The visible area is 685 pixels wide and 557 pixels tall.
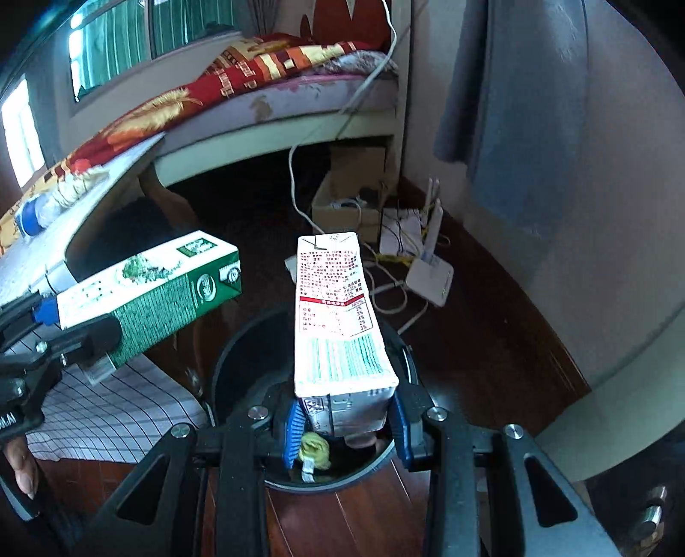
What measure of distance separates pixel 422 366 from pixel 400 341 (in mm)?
272

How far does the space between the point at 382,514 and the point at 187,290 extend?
468mm

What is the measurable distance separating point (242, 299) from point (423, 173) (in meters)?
0.698

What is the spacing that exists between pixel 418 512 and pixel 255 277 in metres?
0.694

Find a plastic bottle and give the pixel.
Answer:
(36, 211)

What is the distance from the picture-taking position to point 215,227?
2.913 ft

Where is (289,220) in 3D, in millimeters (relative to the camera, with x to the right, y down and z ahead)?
(-196, -267, 883)

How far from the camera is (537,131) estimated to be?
0.229m

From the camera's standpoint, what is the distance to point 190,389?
15.29 inches

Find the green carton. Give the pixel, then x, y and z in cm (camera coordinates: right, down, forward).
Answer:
[149, 296], at (-10.6, 0.0, 11.4)

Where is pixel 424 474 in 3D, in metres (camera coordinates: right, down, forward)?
(0.145, 0.328, 0.386)

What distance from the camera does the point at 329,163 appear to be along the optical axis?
922mm

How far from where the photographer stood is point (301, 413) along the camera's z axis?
0.090m

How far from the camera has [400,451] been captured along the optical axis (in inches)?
2.81

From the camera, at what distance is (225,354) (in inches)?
11.74

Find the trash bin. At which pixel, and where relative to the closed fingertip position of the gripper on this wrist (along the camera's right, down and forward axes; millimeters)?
[239, 364], offset (-143, 56, 199)

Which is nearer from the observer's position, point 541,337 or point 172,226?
point 541,337

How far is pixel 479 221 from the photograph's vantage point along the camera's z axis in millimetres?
630

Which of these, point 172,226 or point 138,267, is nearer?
point 138,267

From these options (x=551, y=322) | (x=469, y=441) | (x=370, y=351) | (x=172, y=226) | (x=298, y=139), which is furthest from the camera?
(x=298, y=139)
